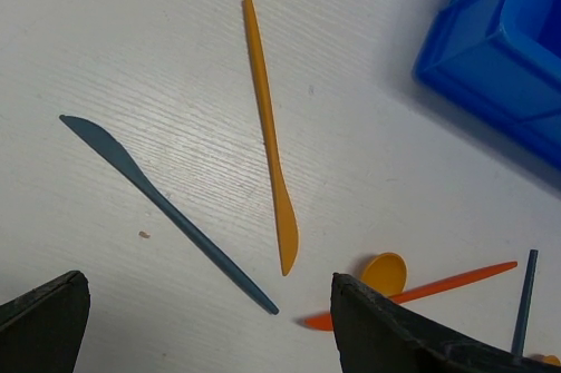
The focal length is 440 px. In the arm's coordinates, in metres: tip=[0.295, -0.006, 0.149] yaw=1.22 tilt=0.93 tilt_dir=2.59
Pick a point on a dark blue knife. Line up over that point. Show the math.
Dark blue knife: pixel (165, 212)
Going straight down, the gripper lands at: (161, 263)
Gap right in the image ≈ 0.002 m
Gap up in the image ≈ 0.034 m
Image right, in the arm's axes = (cos(yaw), sin(yaw)) = (cos(1.22), sin(1.22)) = (0.344, 0.939)
Image up, in the arm's axes = (-sin(yaw), cos(yaw)) = (-0.939, 0.344)
Move = gap right × image right + gap up × image up = 0.002 × (0.344, 0.939) + 0.034 × (-0.939, 0.344) = (-0.031, 0.014) m
Goal = tip + move = (0.295, -0.006) + (-0.031, 0.014) = (0.264, 0.008) m
Length of the move = √((-0.031)² + 0.014²) = 0.034 m
Lined up before moving (within 0.02 m)? 0.034 ≥ 0.02, so no
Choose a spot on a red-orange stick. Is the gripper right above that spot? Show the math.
Red-orange stick: pixel (433, 287)
Going straight down, the gripper lands at: (161, 263)
Gap right in the image ≈ 0.203 m
Gap up in the image ≈ -0.019 m
Image right, in the arm's axes = (cos(yaw), sin(yaw)) = (cos(1.22), sin(1.22)) = (0.344, 0.939)
Image up, in the arm's axes = (-sin(yaw), cos(yaw)) = (-0.939, 0.344)
Move = gap right × image right + gap up × image up = 0.203 × (0.344, 0.939) + (-0.019) × (-0.939, 0.344) = (0.088, 0.184) m
Goal = tip + move = (0.295, -0.006) + (0.088, 0.184) = (0.383, 0.178) m
Length of the move = √(0.088² + 0.184²) = 0.204 m
Lined up (within 0.02 m)? 0.204 ≥ 0.02, so no
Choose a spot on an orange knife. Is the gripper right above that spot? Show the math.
Orange knife: pixel (267, 139)
Going straight down, the gripper lands at: (161, 263)
Gap right in the image ≈ 0.069 m
Gap up in the image ≈ 0.084 m
Image right, in the arm's axes = (cos(yaw), sin(yaw)) = (cos(1.22), sin(1.22)) = (0.344, 0.939)
Image up, in the arm's axes = (-sin(yaw), cos(yaw)) = (-0.939, 0.344)
Move = gap right × image right + gap up × image up = 0.069 × (0.344, 0.939) + 0.084 × (-0.939, 0.344) = (-0.055, 0.094) m
Goal = tip + move = (0.295, -0.006) + (-0.055, 0.094) = (0.240, 0.088) m
Length of the move = √((-0.055)² + 0.094²) = 0.109 m
Lined up (within 0.02 m)? 0.109 ≥ 0.02, so no
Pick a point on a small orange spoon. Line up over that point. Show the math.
Small orange spoon: pixel (384, 271)
Going straight down, the gripper lands at: (161, 263)
Gap right in the image ≈ 0.158 m
Gap up in the image ≈ -0.006 m
Image right, in the arm's axes = (cos(yaw), sin(yaw)) = (cos(1.22), sin(1.22)) = (0.344, 0.939)
Image up, in the arm's axes = (-sin(yaw), cos(yaw)) = (-0.939, 0.344)
Move = gap right × image right + gap up × image up = 0.158 × (0.344, 0.939) + (-0.006) × (-0.939, 0.344) = (0.060, 0.146) m
Goal = tip + move = (0.295, -0.006) + (0.060, 0.146) = (0.355, 0.140) m
Length of the move = √(0.060² + 0.146²) = 0.158 m
Lined up before moving (within 0.02 m)? 0.158 ≥ 0.02, so no
